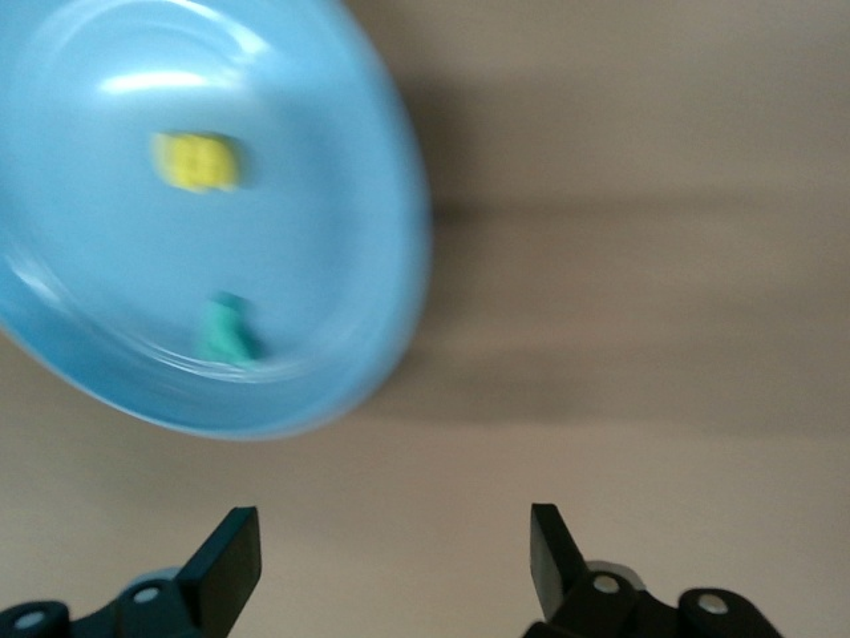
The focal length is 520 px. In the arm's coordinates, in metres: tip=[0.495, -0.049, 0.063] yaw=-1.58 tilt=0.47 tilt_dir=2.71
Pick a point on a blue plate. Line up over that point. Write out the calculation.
Blue plate: at (214, 200)
Going straight down, the gripper lands at: (437, 388)
Offset right in the image ≈ -0.085 m
Offset up in the image ≈ 0.082 m
Image right, in the arm's axes = (cos(yaw), sin(yaw)) = (cos(-1.58), sin(-1.58)) = (-0.009, -1.000)
Image up, in the arm's axes = (-sin(yaw), cos(yaw)) = (1.000, -0.009)
Move = offset right * image right + offset up * image up = -0.085 * (-0.009, -1.000) + 0.082 * (1.000, -0.009) = (0.083, 0.084) m
New position = tip + move = (0.495, -0.049) + (0.083, 0.084) = (0.578, 0.035) m
Distance to move = sqrt(0.083^2 + 0.084^2) = 0.118 m
Lined up before moving (within 0.02 m)? 0.118 >= 0.02, so no
